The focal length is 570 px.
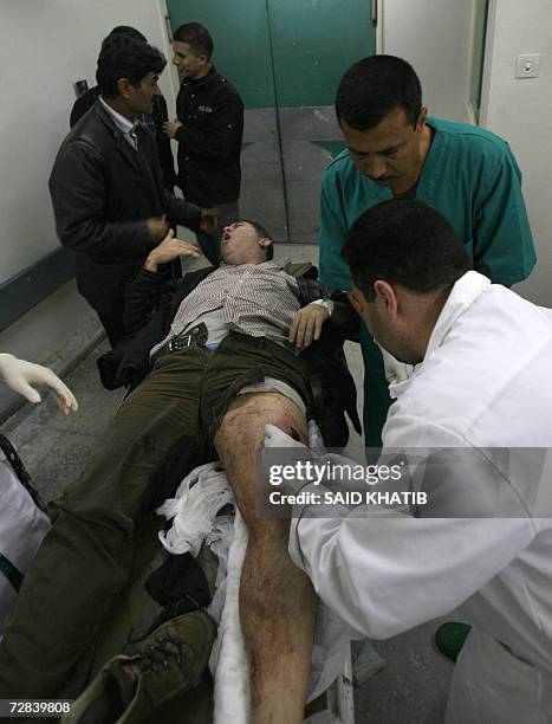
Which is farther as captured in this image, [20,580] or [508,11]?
[508,11]

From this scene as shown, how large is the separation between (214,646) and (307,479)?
43 centimetres

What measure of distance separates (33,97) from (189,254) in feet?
4.41

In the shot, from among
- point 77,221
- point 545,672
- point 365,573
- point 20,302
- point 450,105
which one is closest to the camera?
point 365,573

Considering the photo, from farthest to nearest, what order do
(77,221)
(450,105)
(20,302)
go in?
(450,105) → (20,302) → (77,221)

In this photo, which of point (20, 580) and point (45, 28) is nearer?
point (20, 580)

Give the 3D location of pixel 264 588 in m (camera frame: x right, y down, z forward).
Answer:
(-0.03, 0.49, 1.24)

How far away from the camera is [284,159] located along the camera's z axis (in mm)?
4020

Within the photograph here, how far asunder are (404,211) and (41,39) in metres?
2.61

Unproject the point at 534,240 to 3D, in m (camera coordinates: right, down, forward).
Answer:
(1.24, -0.58, 2.74)

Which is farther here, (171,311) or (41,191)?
(41,191)

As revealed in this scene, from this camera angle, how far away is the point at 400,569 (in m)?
0.82

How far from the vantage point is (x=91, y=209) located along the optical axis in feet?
7.23

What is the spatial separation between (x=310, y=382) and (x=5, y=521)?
3.26 feet

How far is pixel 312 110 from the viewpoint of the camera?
379 cm

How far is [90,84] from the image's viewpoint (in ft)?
10.5

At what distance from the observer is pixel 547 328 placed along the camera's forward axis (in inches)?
35.9

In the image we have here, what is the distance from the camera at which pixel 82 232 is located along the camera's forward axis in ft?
7.24

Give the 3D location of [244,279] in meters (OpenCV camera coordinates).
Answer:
(-0.12, -0.32, 2.22)

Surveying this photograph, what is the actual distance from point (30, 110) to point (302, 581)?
2637 millimetres

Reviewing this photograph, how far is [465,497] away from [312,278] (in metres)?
1.65

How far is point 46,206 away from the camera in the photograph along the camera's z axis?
297 centimetres

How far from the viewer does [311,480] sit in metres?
1.19
